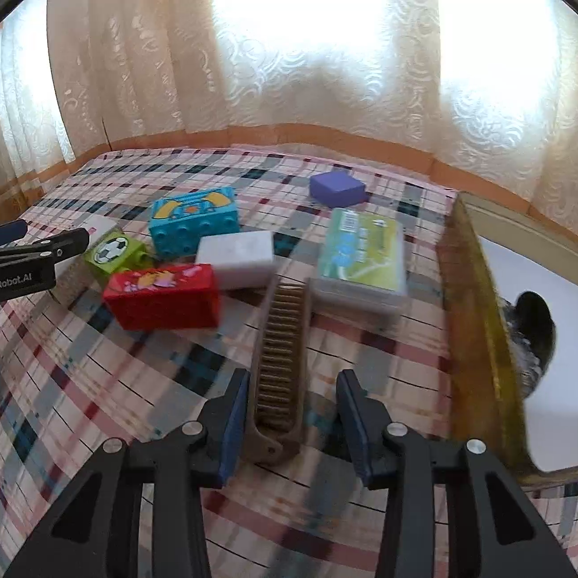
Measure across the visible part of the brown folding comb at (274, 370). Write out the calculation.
True size ≈ 2.3 cm
Endpoints: (251, 368), (306, 374)
Apparent size = √((306 − 251)² + (374 − 368)²) = 55 px
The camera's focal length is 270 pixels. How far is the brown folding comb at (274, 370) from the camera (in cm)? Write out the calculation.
Distance = focal length × true size / apparent size = 270 × 2.3 / 55 = 11.3 cm
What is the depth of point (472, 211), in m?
0.17
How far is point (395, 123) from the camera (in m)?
0.24
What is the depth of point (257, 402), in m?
0.10
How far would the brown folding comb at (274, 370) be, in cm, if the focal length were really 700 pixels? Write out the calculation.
Distance = focal length × true size / apparent size = 700 × 2.3 / 55 = 29.3 cm
